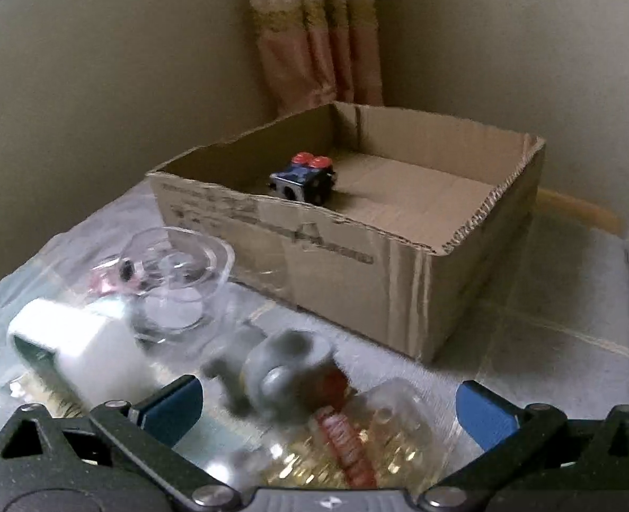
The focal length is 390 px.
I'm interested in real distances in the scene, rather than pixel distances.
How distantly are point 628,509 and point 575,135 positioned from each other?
2.954ft

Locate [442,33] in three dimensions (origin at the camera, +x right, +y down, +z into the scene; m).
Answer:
(0.292, -0.531, 0.792)

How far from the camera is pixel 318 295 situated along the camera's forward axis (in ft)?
0.78

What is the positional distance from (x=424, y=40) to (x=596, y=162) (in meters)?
0.49

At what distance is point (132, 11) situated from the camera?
0.55 metres

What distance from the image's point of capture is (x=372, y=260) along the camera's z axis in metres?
0.19

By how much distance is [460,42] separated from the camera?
0.78m

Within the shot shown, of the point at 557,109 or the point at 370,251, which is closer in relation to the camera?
the point at 370,251

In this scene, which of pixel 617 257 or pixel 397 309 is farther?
pixel 617 257

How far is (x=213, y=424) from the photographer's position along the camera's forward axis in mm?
195

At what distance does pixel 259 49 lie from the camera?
2.441 feet

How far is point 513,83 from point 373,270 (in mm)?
793

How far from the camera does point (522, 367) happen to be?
0.20 metres

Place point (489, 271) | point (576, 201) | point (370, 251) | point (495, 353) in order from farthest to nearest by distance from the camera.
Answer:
point (576, 201)
point (489, 271)
point (495, 353)
point (370, 251)

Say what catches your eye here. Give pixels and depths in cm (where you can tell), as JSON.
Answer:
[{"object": "red label", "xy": [346, 448]}, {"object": "cardboard box", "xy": [397, 265], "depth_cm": 18.4}, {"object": "grey fitting", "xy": [286, 360], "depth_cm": 16.5}]

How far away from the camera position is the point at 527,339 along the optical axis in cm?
22.0

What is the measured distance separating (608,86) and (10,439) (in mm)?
945

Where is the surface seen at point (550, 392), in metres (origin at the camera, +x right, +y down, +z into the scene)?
(0.134, 0.075, 0.185)
